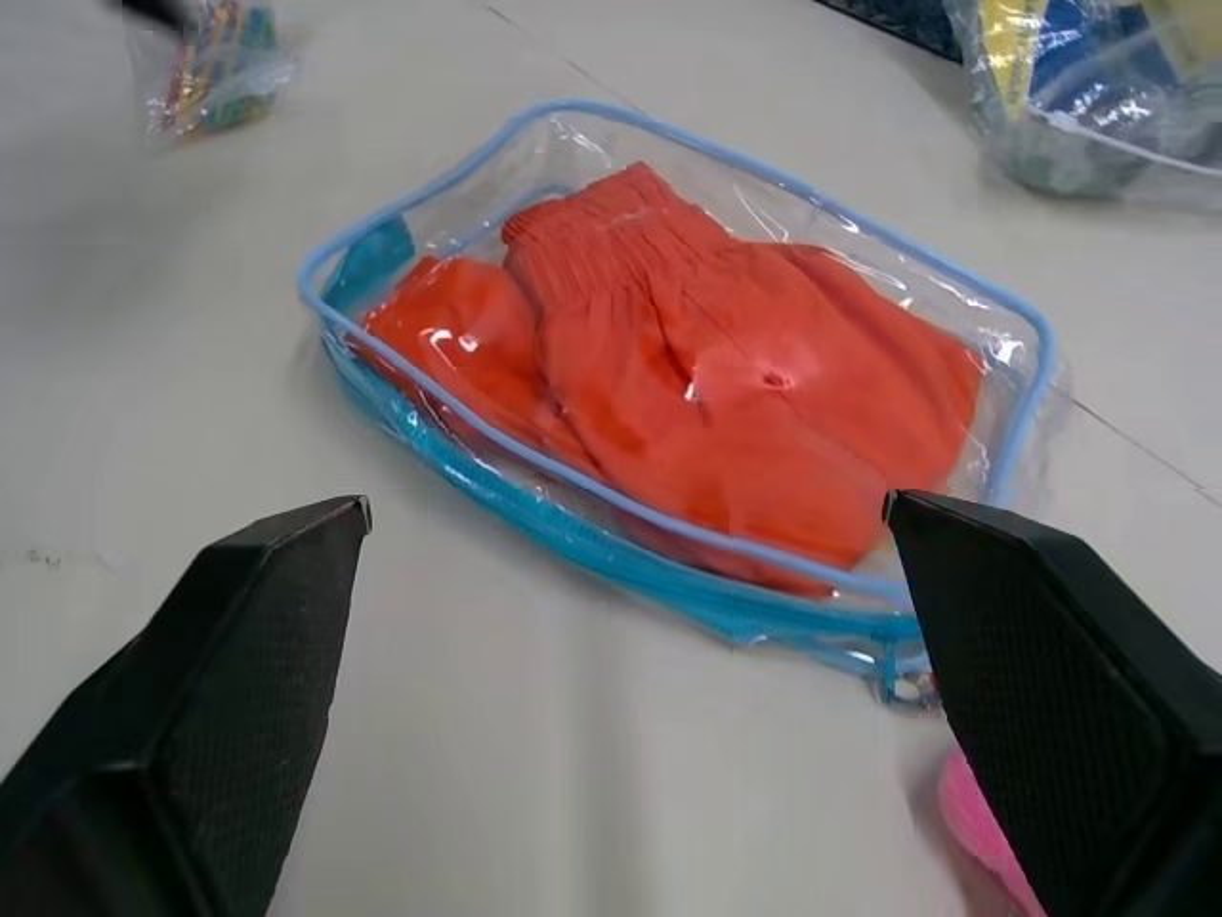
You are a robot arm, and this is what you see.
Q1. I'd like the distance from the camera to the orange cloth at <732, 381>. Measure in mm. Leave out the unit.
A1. 263

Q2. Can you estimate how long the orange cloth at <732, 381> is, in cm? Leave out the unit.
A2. 17.7

